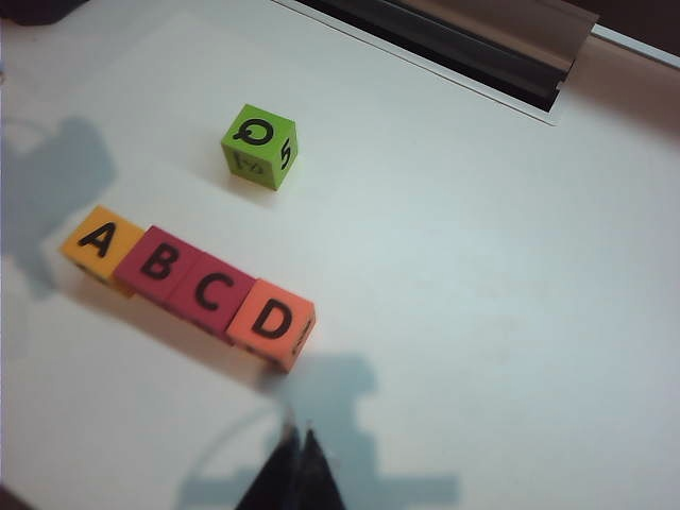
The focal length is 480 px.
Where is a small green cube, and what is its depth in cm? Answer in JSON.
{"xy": [260, 145], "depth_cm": 43.9}
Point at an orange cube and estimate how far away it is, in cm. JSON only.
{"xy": [273, 320], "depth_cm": 37.3}
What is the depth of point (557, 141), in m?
0.515
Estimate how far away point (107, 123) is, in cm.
50.3
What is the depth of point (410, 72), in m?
0.548
